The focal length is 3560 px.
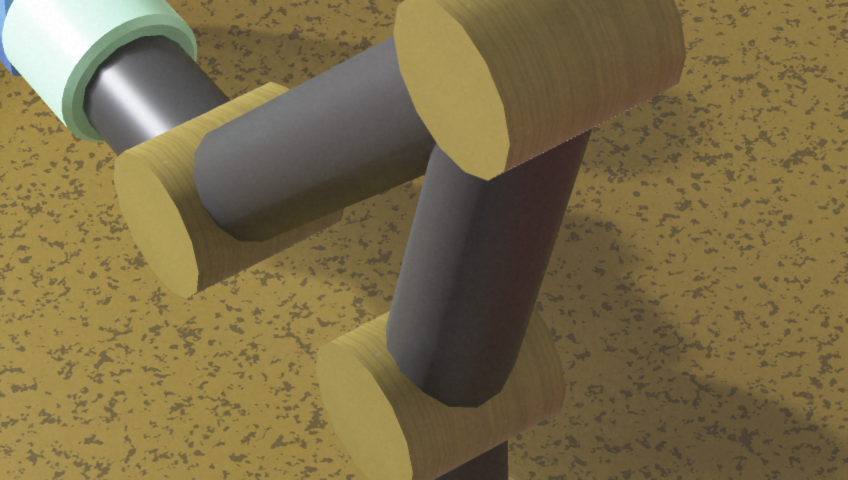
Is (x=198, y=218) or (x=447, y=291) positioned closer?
(x=447, y=291)

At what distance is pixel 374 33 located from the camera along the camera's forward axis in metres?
1.589

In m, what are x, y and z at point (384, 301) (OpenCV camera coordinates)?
(-0.016, 0.025, 1.469)

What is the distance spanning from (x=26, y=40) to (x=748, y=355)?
1.039 ft

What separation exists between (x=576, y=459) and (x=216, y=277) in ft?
0.541

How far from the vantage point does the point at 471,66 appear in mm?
1062

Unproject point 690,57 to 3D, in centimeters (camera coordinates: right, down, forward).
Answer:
(11.8, -8.1, 157.1)

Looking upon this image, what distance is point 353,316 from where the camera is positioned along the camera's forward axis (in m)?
1.463

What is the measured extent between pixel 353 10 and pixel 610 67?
1.761 ft

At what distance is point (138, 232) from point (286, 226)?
91mm

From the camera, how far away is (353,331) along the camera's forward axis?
1.258 meters

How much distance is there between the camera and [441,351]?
121.3 cm

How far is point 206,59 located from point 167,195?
0.255 meters

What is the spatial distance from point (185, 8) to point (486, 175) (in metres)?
0.540

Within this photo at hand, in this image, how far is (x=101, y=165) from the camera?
1532 millimetres

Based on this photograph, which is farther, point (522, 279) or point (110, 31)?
point (110, 31)

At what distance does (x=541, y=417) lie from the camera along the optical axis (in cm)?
127.4

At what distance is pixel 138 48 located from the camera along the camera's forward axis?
1390 millimetres

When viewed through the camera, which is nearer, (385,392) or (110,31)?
(385,392)

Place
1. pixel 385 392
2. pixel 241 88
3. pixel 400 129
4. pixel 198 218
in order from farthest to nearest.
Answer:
pixel 241 88, pixel 198 218, pixel 385 392, pixel 400 129

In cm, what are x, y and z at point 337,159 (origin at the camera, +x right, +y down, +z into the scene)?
(-2.9, -2.7, 120.8)

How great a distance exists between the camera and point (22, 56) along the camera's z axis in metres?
1.412

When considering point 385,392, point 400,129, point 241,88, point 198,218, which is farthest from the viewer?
point 241,88
